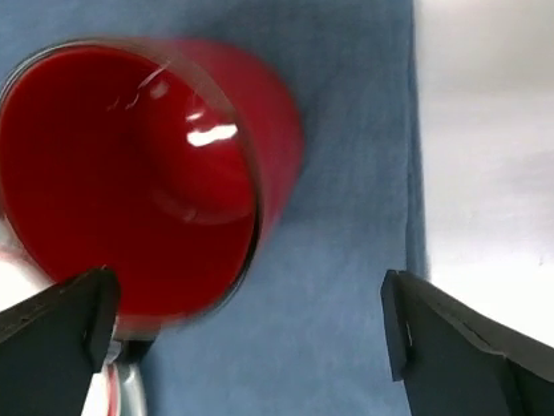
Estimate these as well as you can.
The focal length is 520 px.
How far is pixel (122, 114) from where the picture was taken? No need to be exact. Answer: It's roughly 21 centimetres from the lens.
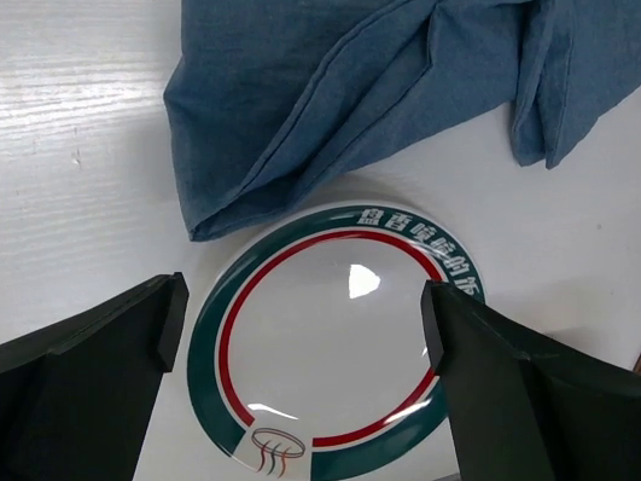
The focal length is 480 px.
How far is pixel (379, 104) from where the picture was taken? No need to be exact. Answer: It's roughly 24 centimetres from the lens.
